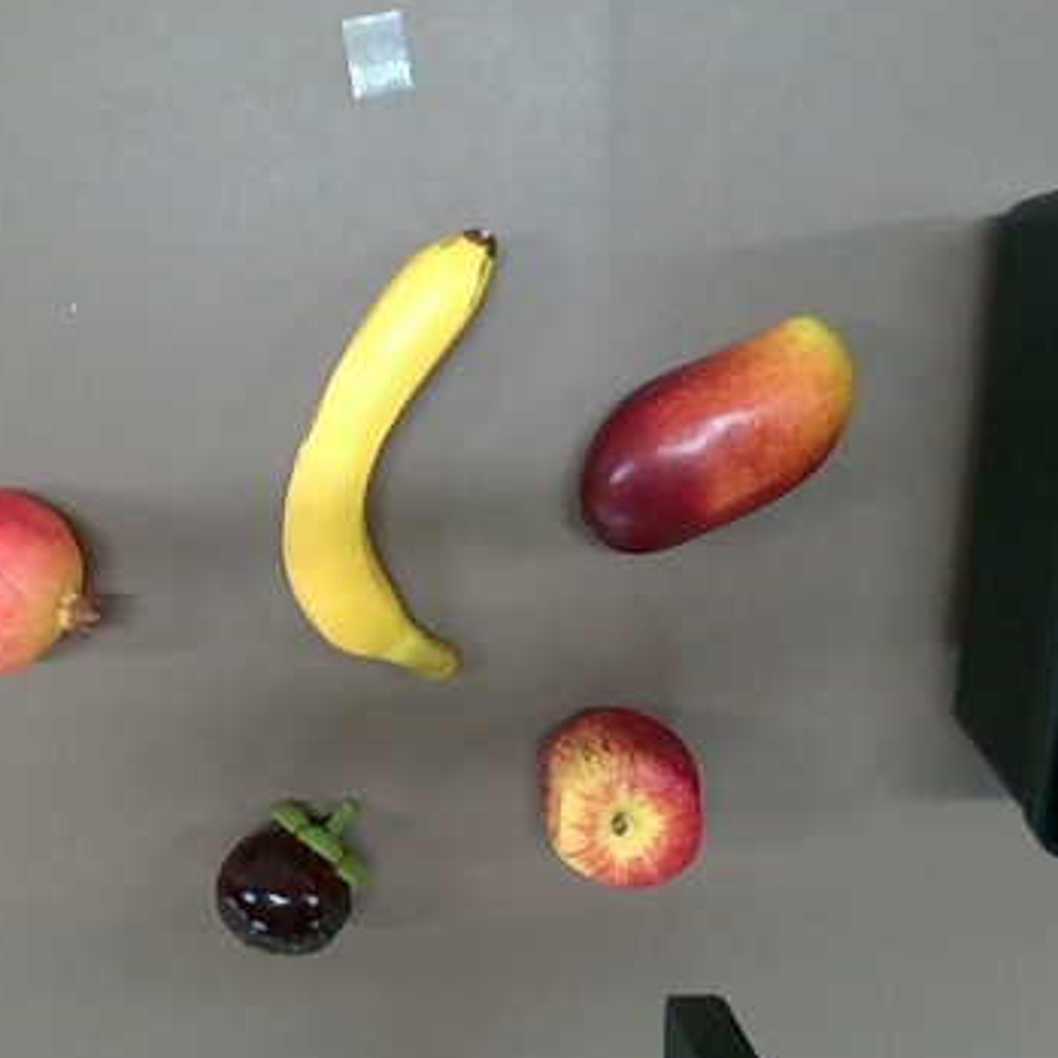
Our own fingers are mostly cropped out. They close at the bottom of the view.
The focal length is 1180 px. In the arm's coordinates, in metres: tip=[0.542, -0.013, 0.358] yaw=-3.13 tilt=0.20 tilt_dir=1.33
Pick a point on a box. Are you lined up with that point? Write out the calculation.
Box: pixel (1029, 480)
Going straight down, the gripper lands at: (417, 495)
Error right in the picture ~ 0.233 m
Error up in the picture ~ 0.017 m
Picture right, in the arm's axes = (cos(yaw), sin(yaw)) = (cos(-3.13), sin(-3.13)) = (-1.000, -0.012)
Picture up, in the arm's axes = (-sin(yaw), cos(yaw)) = (0.012, -1.000)
Move = error right * picture right + error up * picture up = 0.233 * (-1.000, -0.012) + 0.017 * (0.012, -1.000) = (-0.233, -0.020) m
Target = tip + move = (0.542, -0.013) + (-0.233, -0.020) = (0.309, -0.033) m
Length of the move = sqrt((-0.233)**2 + (-0.020)**2) = 0.234 m
Lined up (within 0.02 m)? 0.234 >= 0.02, so no
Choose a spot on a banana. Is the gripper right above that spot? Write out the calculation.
Banana: pixel (368, 459)
Going straight down, the gripper lands at: (417, 495)
Error right in the picture ~ -0.019 m
Error up in the picture ~ 0.022 m
Picture right, in the arm's axes = (cos(yaw), sin(yaw)) = (cos(-3.13), sin(-3.13)) = (-1.000, -0.012)
Picture up, in the arm's axes = (-sin(yaw), cos(yaw)) = (0.012, -1.000)
Move = error right * picture right + error up * picture up = -0.019 * (-1.000, -0.012) + 0.022 * (0.012, -1.000) = (0.019, -0.022) m
Target = tip + move = (0.542, -0.013) + (0.019, -0.022) = (0.561, -0.035) m
Length of the move = sqrt(0.019**2 + (-0.022)**2) = 0.029 m
Lined up (within 0.02 m)? 0.029 >= 0.02, so no
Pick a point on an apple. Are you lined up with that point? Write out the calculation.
Apple: pixel (626, 798)
Going straight down, the gripper lands at: (417, 495)
Error right in the picture ~ 0.087 m
Error up in the picture ~ -0.115 m
Picture right, in the arm's axes = (cos(yaw), sin(yaw)) = (cos(-3.13), sin(-3.13)) = (-1.000, -0.012)
Picture up, in the arm's axes = (-sin(yaw), cos(yaw)) = (0.012, -1.000)
Move = error right * picture right + error up * picture up = 0.087 * (-1.000, -0.012) + (-0.115) * (0.012, -1.000) = (-0.088, 0.114) m
Target = tip + move = (0.542, -0.013) + (-0.088, 0.114) = (0.454, 0.101) m
Length of the move = sqrt((-0.088)**2 + 0.114**2) = 0.144 m
Lined up (within 0.02 m)? 0.144 >= 0.02, so no
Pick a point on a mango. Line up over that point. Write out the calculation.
Mango: pixel (716, 435)
Going straight down, the gripper lands at: (417, 495)
Error right in the picture ~ 0.116 m
Error up in the picture ~ 0.035 m
Picture right, in the arm's axes = (cos(yaw), sin(yaw)) = (cos(-3.13), sin(-3.13)) = (-1.000, -0.012)
Picture up, in the arm's axes = (-sin(yaw), cos(yaw)) = (0.012, -1.000)
Move = error right * picture right + error up * picture up = 0.116 * (-1.000, -0.012) + 0.035 * (0.012, -1.000) = (-0.116, -0.036) m
Target = tip + move = (0.542, -0.013) + (-0.116, -0.036) = (0.426, -0.049) m
Length of the move = sqrt((-0.116)**2 + (-0.036)**2) = 0.121 m
Lined up before moving (within 0.02 m)? 0.121 >= 0.02, so no
